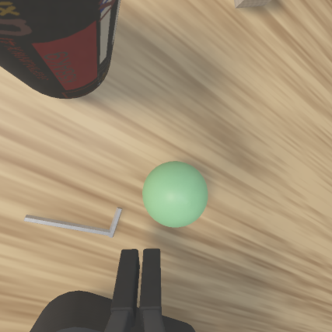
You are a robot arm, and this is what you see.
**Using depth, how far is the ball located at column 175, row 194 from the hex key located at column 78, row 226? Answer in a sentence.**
The distance from the ball located at column 175, row 194 to the hex key located at column 78, row 226 is 67 mm.

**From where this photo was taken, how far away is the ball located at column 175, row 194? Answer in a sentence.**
From the lens, the ball located at column 175, row 194 is about 102 mm away.

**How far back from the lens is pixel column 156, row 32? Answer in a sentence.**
Along the camera's viewing axis, pixel column 156, row 32 is 123 mm out.

